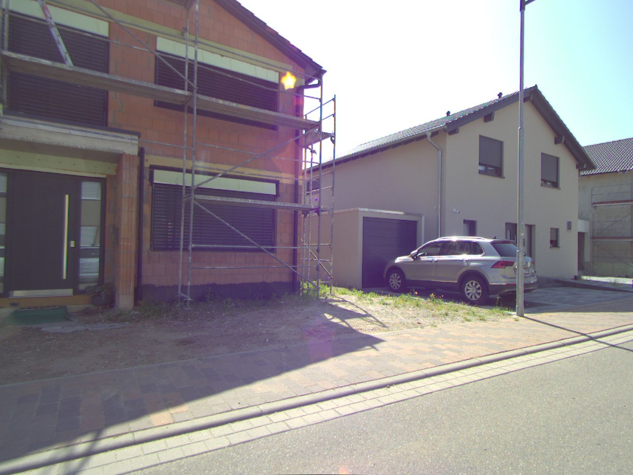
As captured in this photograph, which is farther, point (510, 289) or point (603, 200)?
point (603, 200)

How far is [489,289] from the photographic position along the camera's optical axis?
9.21 m

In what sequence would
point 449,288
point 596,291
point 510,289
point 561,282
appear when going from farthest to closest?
point 561,282 > point 596,291 > point 449,288 > point 510,289

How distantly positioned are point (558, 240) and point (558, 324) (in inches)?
509

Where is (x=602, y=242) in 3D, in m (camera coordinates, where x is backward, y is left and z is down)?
(-23.15, -18.20, 0.28)

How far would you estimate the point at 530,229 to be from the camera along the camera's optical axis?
16.4 meters

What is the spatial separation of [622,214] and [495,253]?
19299 millimetres

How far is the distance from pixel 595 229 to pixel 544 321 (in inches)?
839

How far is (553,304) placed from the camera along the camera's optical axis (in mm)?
9108

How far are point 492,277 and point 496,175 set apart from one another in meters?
7.38

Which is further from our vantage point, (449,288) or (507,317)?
(449,288)

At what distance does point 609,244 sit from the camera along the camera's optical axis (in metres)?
22.8

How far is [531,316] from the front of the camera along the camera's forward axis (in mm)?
7528

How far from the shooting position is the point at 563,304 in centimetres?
899

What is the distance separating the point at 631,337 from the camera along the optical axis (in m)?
6.20

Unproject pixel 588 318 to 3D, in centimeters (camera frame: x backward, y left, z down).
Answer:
(-752, -563, 154)

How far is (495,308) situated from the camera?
825 cm

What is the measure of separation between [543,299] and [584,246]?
58.6ft

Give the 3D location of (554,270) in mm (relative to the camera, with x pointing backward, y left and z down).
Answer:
(-17252, -11333, 1471)

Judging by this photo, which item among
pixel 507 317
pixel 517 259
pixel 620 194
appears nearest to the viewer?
pixel 507 317

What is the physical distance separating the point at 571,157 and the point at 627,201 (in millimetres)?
7855

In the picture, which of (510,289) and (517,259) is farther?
(510,289)

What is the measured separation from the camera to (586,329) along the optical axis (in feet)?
21.3
